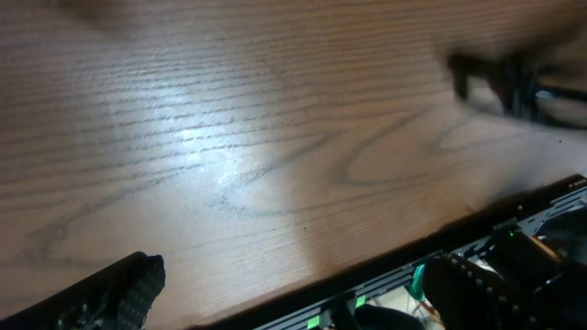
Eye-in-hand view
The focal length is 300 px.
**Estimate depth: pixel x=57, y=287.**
196 mm

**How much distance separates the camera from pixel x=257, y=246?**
255 mm

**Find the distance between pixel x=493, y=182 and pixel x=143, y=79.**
395 mm

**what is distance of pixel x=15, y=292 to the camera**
186 mm

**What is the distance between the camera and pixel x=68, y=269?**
191 mm

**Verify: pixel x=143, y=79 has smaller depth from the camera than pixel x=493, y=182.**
yes

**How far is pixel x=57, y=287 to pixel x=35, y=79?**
145 mm

